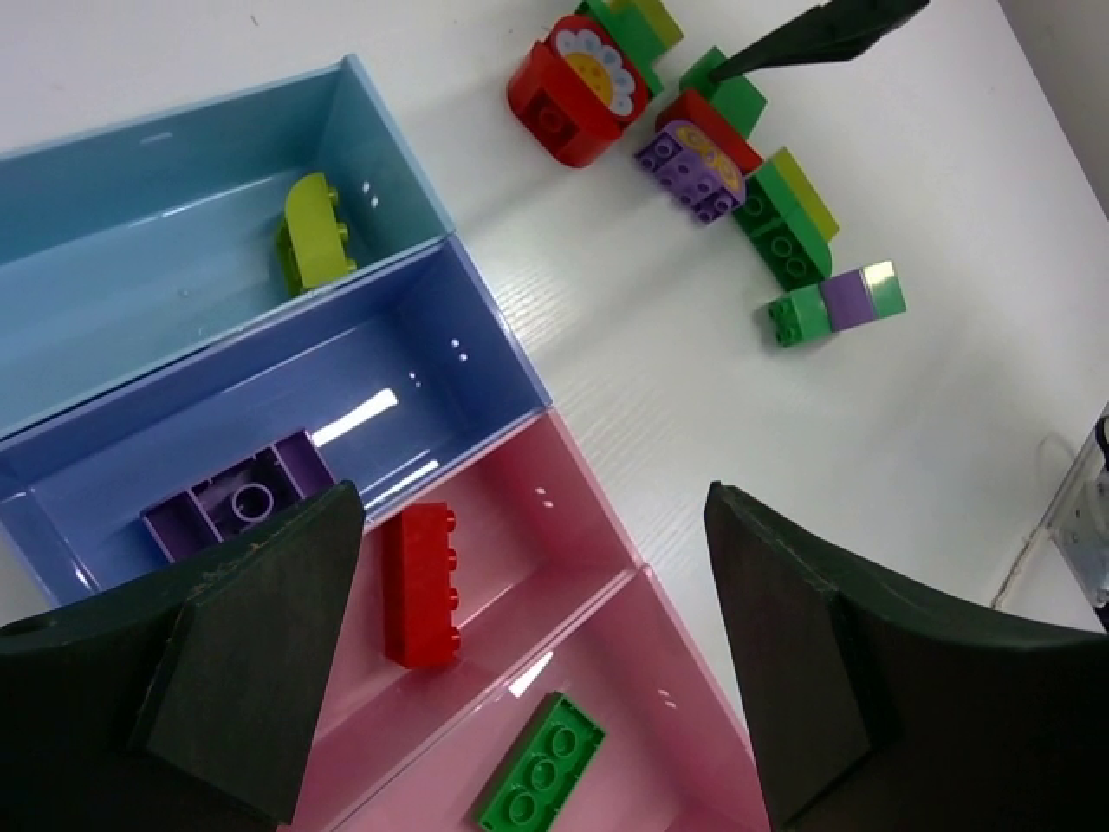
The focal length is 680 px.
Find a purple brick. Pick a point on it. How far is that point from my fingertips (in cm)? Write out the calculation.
Where the fingertips would meet: pixel (530, 501), depth ≈ 14.9 cm
Purple brick: pixel (844, 293), depth ≈ 39.4 cm
Ahead = object depth - fingertip depth = 39.4 - 14.9 = 24.5 cm
Right of the fingertips ≈ 17.2 cm
Down from the fingertips ≈ -9.0 cm
Total distance = √(ahead² + right² + down²) = √(24.5² + 17.2² + (-9.0)²) = 31.3 cm
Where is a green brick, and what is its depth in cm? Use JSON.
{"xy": [529, 789], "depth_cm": 30.0}
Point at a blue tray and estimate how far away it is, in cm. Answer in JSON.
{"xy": [402, 371], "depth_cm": 31.0}
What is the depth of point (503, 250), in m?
0.348
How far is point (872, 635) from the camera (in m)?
0.073
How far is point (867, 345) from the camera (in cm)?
46.9
